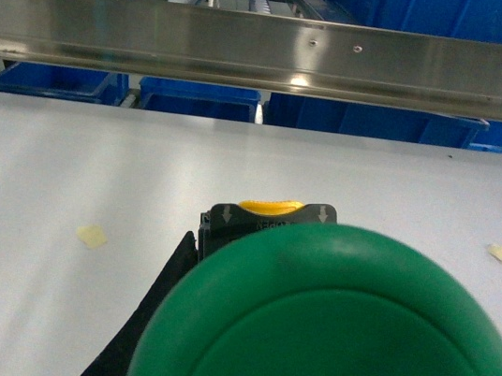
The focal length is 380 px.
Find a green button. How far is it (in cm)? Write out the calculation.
Pixel: (318, 302)
Endpoints: (163, 299), (475, 299)
Apparent span = 475 − 163 = 312 px
Real span ≈ 5.5 cm
Distance from the camera = focal length × real span ÷ apparent span = 380 × 5.5 ÷ 312 = 6.7 cm
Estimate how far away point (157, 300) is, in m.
0.084
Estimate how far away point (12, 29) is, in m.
0.487
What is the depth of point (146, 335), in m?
0.065
